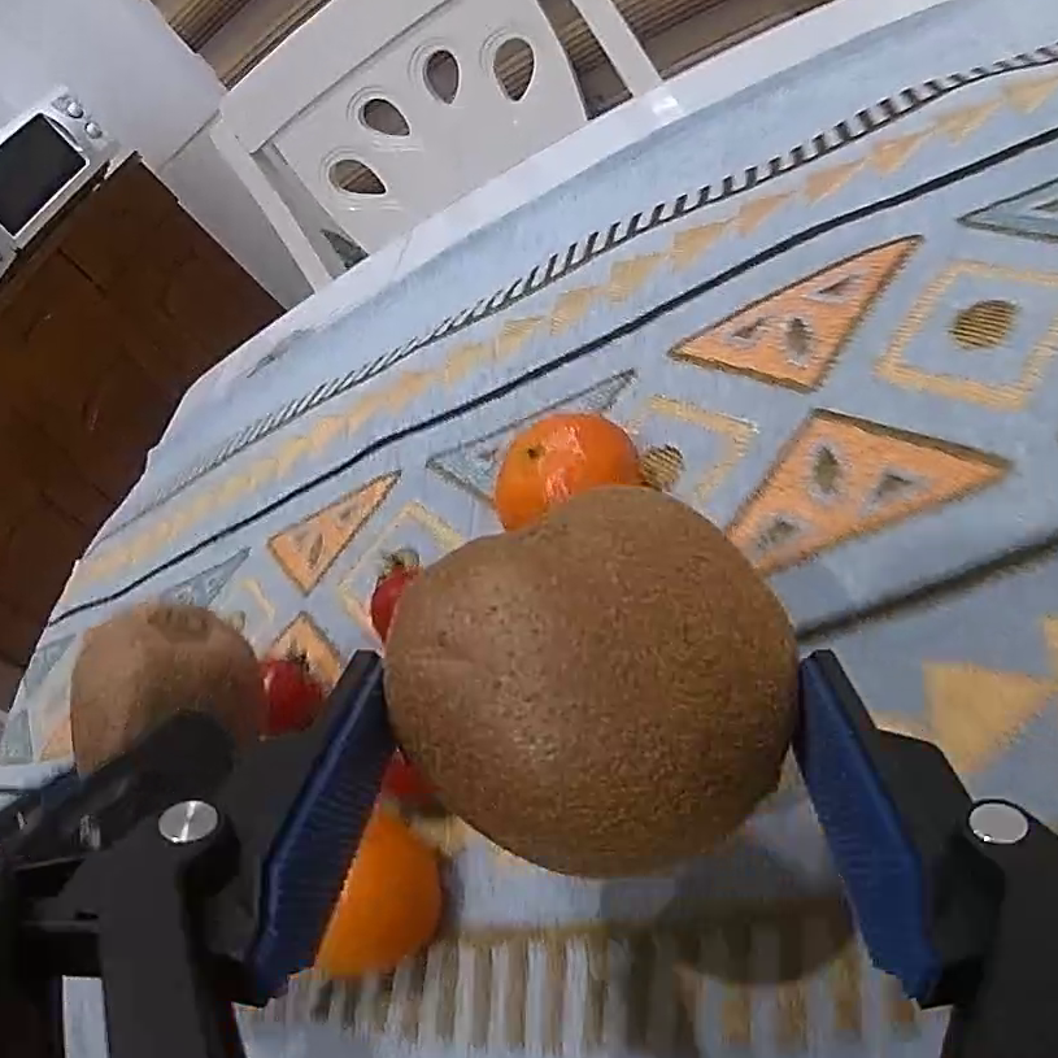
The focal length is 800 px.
- which is narrower irl: the white microwave at pixel (1, 197) or the kiwi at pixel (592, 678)?
[a] the white microwave
[b] the kiwi
- b
- To land on the white microwave at pixel (1, 197), should the kiwi move up or down on screen?
[a] down
[b] up
- b
- Consider the white microwave at pixel (1, 197). Is the kiwi to its right or its left in the image?
[a] right
[b] left
- a
